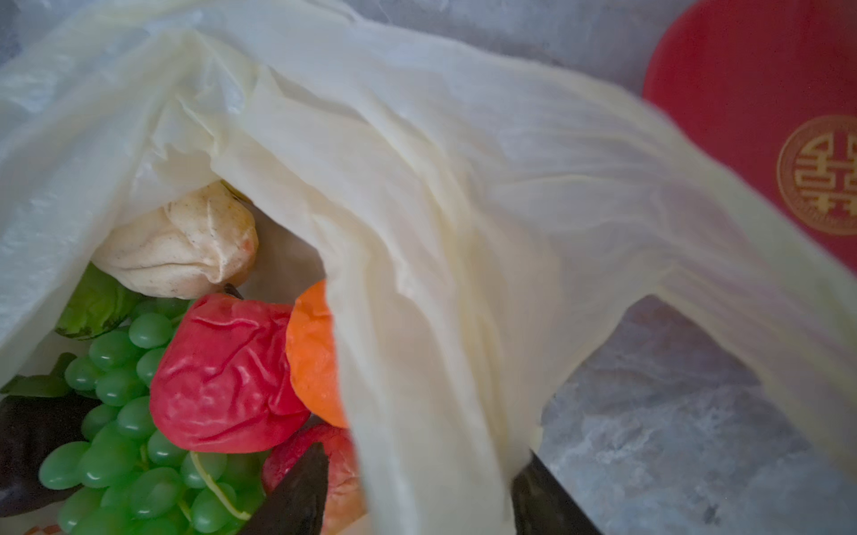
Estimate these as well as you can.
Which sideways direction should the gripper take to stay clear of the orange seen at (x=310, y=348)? right
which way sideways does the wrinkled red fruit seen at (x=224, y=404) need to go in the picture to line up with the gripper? right
